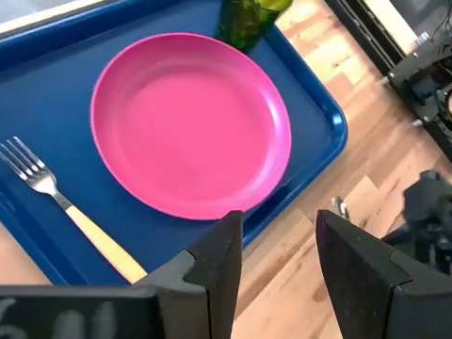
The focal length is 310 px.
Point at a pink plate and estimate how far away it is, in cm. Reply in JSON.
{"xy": [189, 118], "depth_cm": 41.0}
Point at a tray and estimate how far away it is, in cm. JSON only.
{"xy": [24, 78], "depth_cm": 35.1}
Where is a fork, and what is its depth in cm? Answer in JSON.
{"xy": [20, 158], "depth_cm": 32.5}
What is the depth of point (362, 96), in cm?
57.3
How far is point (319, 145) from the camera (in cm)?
49.7
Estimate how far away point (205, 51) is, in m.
0.429
